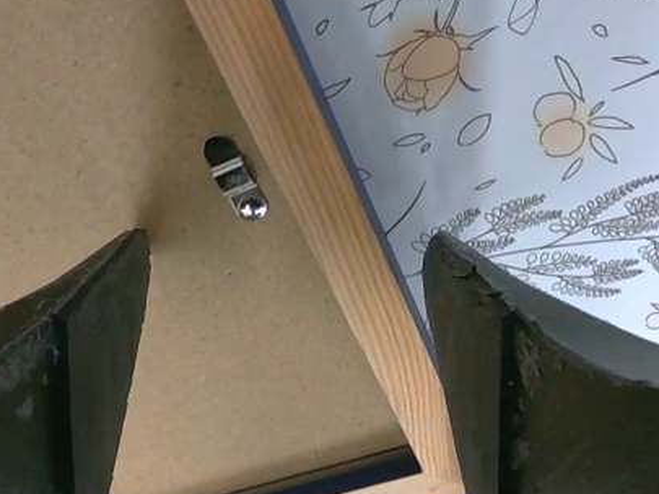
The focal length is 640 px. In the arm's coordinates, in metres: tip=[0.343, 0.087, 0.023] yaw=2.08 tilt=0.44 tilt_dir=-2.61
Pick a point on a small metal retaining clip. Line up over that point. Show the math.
Small metal retaining clip: pixel (233, 174)
Where the gripper would land: (284, 233)
Offset right in the image ~ -0.012 m
Offset up in the image ~ 0.016 m
Image right, in the arm's axes = (cos(yaw), sin(yaw)) = (cos(2.08), sin(2.08)) = (-0.487, 0.873)
Image up, in the arm's axes = (-sin(yaw), cos(yaw)) = (-0.873, -0.487)
Move = offset right * image right + offset up * image up = -0.012 * (-0.487, 0.873) + 0.016 * (-0.873, -0.487) = (-0.008, -0.018) m
Target = tip + move = (0.343, 0.087) + (-0.008, -0.018) = (0.335, 0.069) m
Length of the move = sqrt((-0.008)**2 + (-0.018)**2) = 0.01970 m
Lined up before moving (within 0.02 m)? 0.01970 < 0.02, so yes
